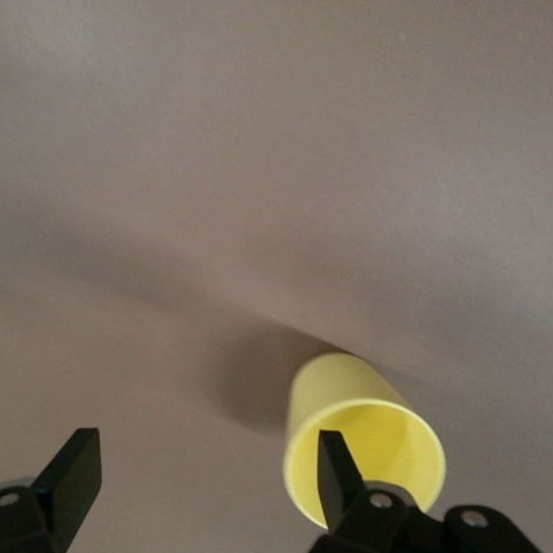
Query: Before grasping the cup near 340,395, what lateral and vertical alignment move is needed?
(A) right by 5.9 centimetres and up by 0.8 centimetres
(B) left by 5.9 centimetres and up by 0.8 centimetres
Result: (A) right by 5.9 centimetres and up by 0.8 centimetres
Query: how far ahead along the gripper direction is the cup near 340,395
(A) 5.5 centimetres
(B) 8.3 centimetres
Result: (A) 5.5 centimetres
